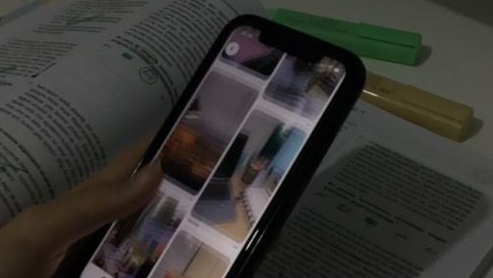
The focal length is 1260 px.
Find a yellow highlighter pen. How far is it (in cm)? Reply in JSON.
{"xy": [418, 106], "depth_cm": 68.7}
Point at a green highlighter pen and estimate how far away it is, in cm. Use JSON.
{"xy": [355, 36], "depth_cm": 74.9}
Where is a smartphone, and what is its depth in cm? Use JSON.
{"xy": [220, 187], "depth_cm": 54.9}
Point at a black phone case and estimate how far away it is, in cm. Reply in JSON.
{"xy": [275, 206], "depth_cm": 53.4}
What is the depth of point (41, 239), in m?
0.535
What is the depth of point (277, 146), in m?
0.545
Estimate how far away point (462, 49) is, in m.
0.757
